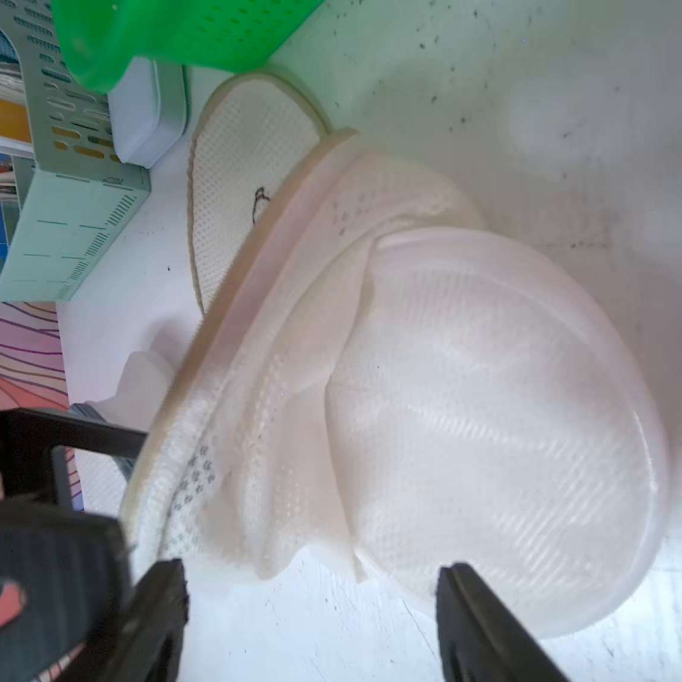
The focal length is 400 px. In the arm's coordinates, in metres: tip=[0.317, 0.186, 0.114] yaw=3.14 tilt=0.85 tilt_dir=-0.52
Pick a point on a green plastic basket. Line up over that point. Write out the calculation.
Green plastic basket: pixel (208, 33)
Going straight down, the gripper lands at: (500, 470)
Error right in the picture ≈ -0.127 m
Error up in the picture ≈ 0.192 m
Picture right, in the arm's axes = (cos(yaw), sin(yaw)) = (cos(3.14), sin(3.14)) = (-1.000, 0.002)
Picture up, in the arm's axes = (-sin(yaw), cos(yaw)) = (-0.002, -1.000)
Move = error right × picture right + error up × picture up = -0.127 × (-1.000, 0.002) + 0.192 × (-0.002, -1.000) = (0.127, -0.192) m
Goal = tip + move = (0.317, 0.186) + (0.127, -0.192) = (0.444, -0.006) m
Distance to move = √(0.127² + (-0.192)²) = 0.230 m
Lined up before moving (within 0.02 m)? 0.230 ≥ 0.02, so no
